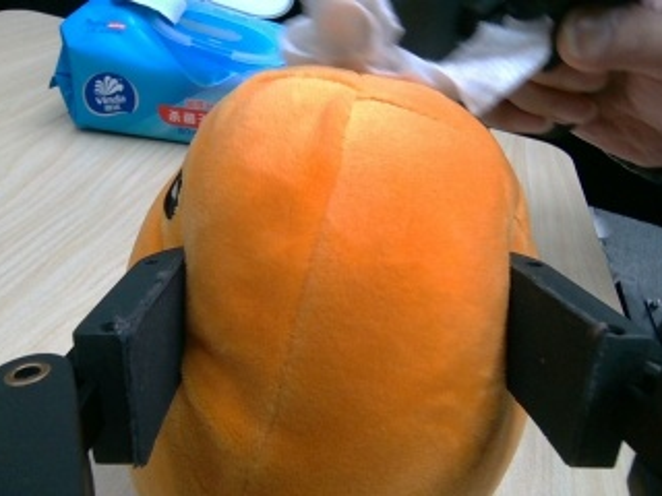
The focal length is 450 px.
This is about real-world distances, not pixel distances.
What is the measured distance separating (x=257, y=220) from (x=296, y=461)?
0.038 metres

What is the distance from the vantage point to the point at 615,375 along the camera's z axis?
66 millimetres

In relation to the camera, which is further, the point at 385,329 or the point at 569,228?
the point at 569,228

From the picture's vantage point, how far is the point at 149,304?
6.6cm

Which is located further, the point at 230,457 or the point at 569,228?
the point at 569,228

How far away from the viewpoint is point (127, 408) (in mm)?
62

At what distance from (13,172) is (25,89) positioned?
122mm

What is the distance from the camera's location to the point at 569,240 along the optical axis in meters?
0.307

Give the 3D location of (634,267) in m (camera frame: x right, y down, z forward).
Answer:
(0.916, 0.060, 1.431)

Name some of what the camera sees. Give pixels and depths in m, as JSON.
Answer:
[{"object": "plush toy", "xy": [344, 280], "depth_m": 0.070}]

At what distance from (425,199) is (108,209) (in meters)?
0.220

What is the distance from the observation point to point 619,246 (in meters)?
1.505

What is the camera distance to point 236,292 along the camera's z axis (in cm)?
7.2

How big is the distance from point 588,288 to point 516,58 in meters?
0.196

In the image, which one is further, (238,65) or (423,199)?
(238,65)

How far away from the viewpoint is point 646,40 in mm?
149

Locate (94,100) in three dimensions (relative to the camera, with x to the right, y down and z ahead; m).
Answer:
(-0.155, -0.097, 0.282)

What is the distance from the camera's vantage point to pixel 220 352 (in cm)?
7.3
